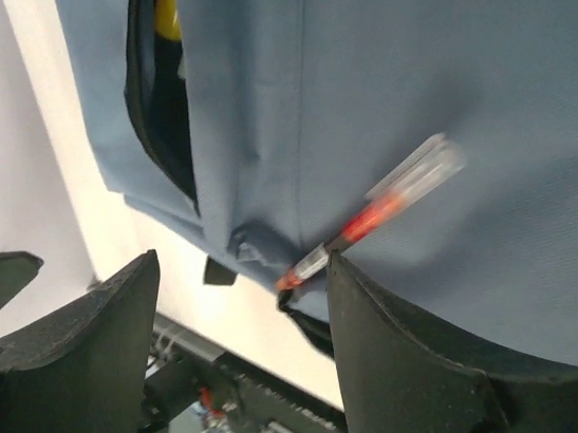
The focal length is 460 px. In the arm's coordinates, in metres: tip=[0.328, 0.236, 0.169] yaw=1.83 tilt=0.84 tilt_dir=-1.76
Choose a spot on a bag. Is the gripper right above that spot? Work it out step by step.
Bag: pixel (372, 52)
Where the gripper would land: (368, 181)
Error right in the picture ~ -0.008 m
Error up in the picture ~ 0.053 m
Picture right, in the arm's axes = (cos(yaw), sin(yaw)) = (cos(1.83), sin(1.83)) = (-0.256, 0.967)
Picture up, in the arm's axes = (-sin(yaw), cos(yaw)) = (-0.967, -0.256)
Move = error right * picture right + error up * picture up = -0.008 * (-0.256, 0.967) + 0.053 * (-0.967, -0.256) = (-0.049, -0.021) m
Goal = tip + move = (0.328, 0.236) + (-0.049, -0.021) = (0.279, 0.215) m
Distance to move = sqrt((-0.049)**2 + (-0.021)**2) = 0.053 m
Lined up (within 0.02 m)? 0.053 >= 0.02, so no
